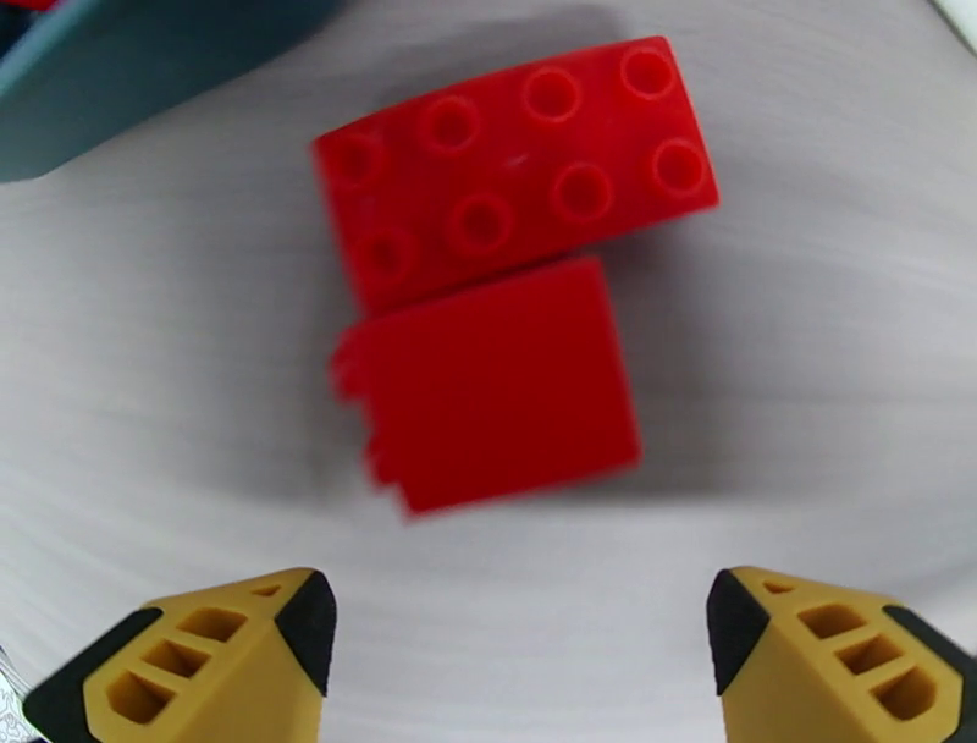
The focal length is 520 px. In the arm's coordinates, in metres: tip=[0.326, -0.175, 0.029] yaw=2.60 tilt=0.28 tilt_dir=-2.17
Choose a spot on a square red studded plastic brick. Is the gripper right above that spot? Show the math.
Square red studded plastic brick: at (493, 392)
Going straight down, the gripper lands at: (512, 557)
Gap right in the picture ≈ -0.004 m
Gap up in the picture ≈ 0.047 m
Picture right, in the arm's axes = (cos(yaw), sin(yaw)) = (cos(2.60), sin(2.60)) = (-0.857, 0.516)
Picture up, in the arm's axes = (-sin(yaw), cos(yaw)) = (-0.516, -0.857)
Move = gap right × picture right + gap up × picture up = -0.004 × (-0.857, 0.516) + 0.047 × (-0.516, -0.857) = (-0.021, -0.042) m
New position = tip + move = (0.326, -0.175) + (-0.021, -0.042) = (0.305, -0.217) m
Distance to move = √((-0.021)² + (-0.042)²) = 0.047 m
Lined up (within 0.02 m)? 0.047 ≥ 0.02, so no
